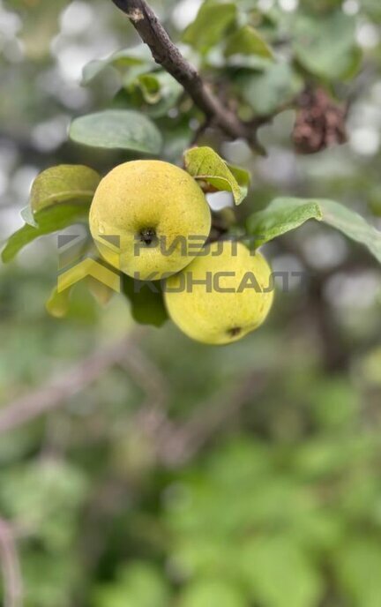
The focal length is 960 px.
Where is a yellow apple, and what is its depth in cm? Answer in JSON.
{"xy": [149, 219], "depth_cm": 50.7}
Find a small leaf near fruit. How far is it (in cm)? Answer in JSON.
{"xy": [217, 172], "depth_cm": 50.7}
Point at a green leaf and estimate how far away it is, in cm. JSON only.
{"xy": [117, 131], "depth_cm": 55.8}
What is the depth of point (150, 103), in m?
0.614
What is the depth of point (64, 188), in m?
0.549
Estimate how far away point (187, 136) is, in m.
0.602
